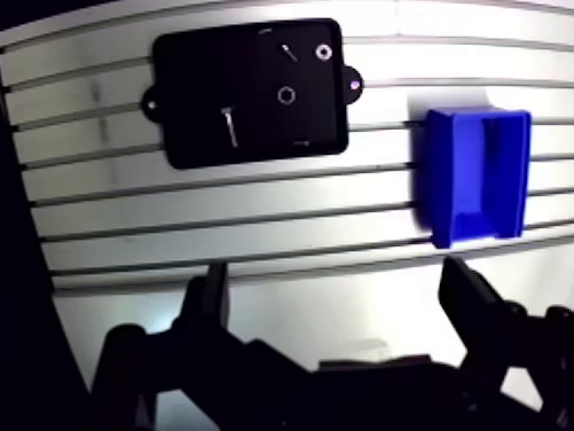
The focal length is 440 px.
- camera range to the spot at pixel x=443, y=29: 17.7 inches.
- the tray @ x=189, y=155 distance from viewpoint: 18.9 inches.
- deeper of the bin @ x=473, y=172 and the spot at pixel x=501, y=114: The bin @ x=473, y=172.
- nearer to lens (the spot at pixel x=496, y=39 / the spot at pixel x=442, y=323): The spot at pixel x=496, y=39.
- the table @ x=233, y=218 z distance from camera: 20.5 inches.
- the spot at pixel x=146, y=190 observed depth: 19.7 inches.
